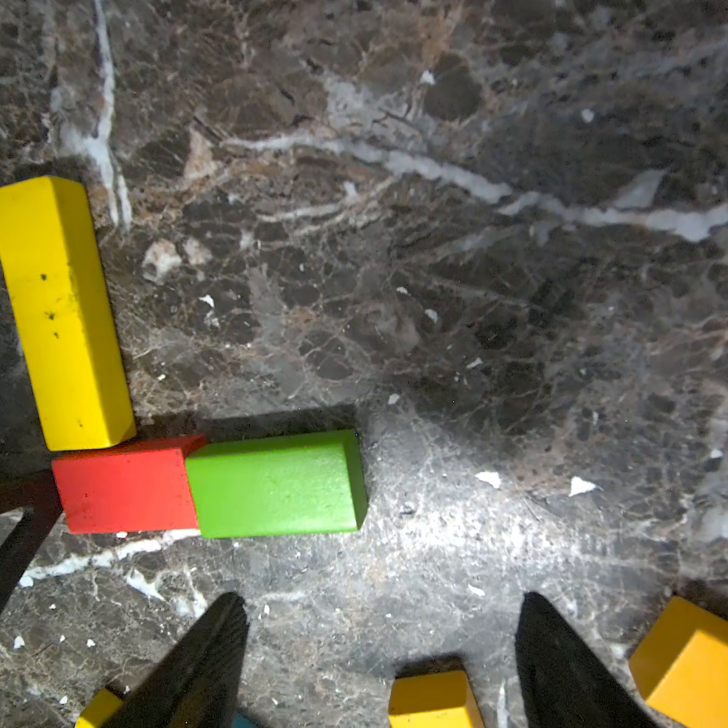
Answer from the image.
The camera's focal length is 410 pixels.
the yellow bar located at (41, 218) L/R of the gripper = left
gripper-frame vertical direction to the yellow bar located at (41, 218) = up
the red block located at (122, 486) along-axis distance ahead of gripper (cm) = 5.5
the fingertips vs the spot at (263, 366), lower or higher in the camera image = lower
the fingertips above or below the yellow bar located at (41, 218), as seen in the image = below
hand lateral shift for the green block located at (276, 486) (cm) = left 3.5
